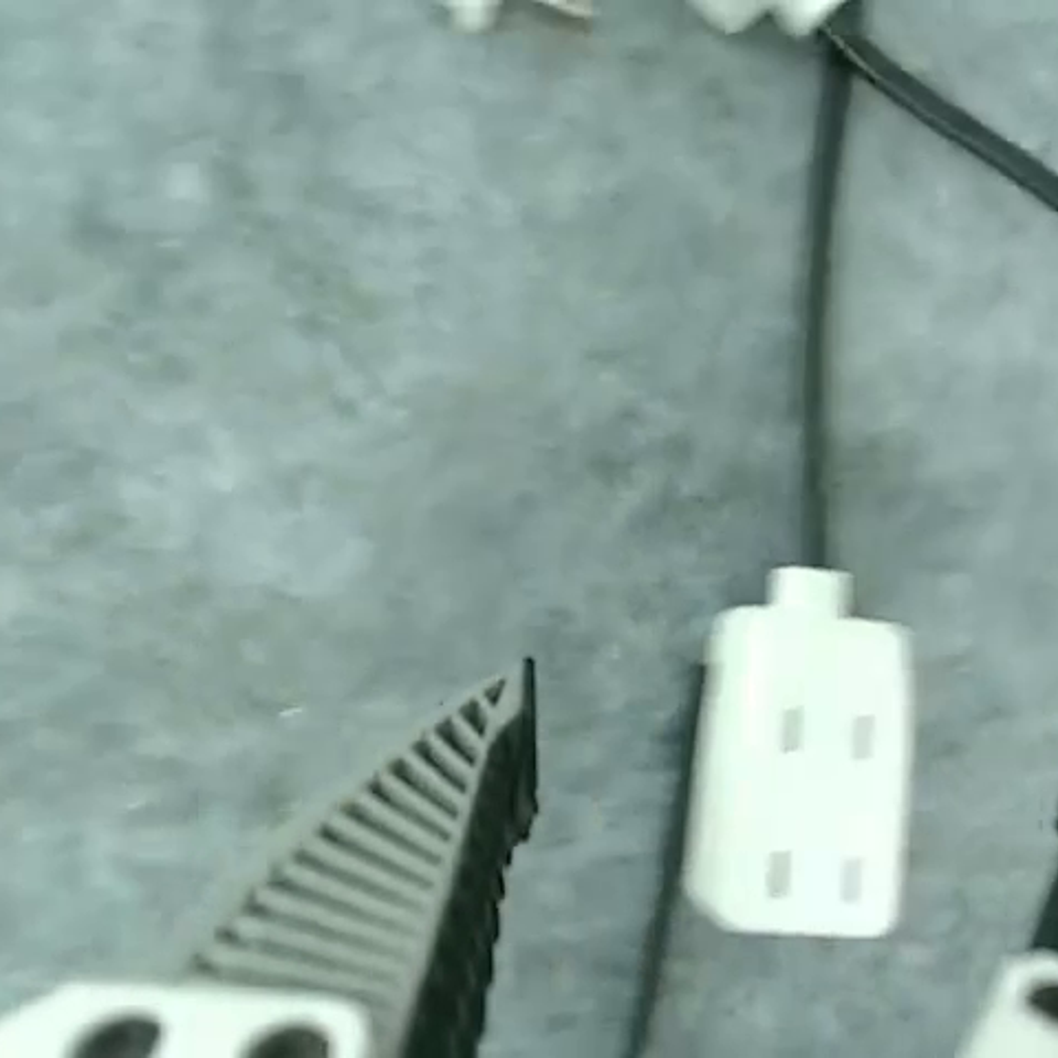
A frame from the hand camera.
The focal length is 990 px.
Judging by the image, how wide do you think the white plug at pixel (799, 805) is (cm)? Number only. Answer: 3.3
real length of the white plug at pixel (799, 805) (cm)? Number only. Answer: 5.6
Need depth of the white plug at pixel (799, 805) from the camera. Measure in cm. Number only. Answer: 15.0
